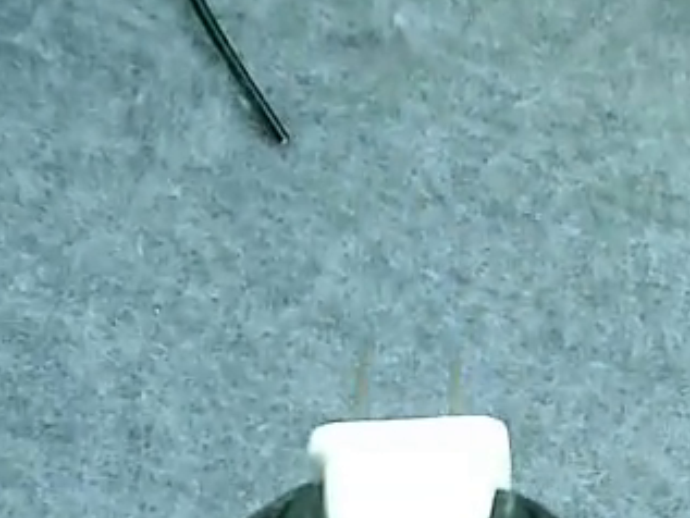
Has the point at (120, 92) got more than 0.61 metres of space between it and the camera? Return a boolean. False
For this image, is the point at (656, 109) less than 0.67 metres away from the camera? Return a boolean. True
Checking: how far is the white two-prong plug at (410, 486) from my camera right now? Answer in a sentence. The image puts the white two-prong plug at (410, 486) at a depth of 0.120 metres.
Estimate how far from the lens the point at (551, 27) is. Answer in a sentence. The distance between the lens and the point at (551, 27) is 0.269 metres.
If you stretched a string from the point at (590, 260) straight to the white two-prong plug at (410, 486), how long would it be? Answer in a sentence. Measured point to point, the point at (590, 260) and the white two-prong plug at (410, 486) are 0.163 metres apart.
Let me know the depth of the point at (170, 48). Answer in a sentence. Relative to the camera, the point at (170, 48) sits at a depth of 0.265 metres.
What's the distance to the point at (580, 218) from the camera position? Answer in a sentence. In this image, the depth of the point at (580, 218) is roughly 0.269 metres.
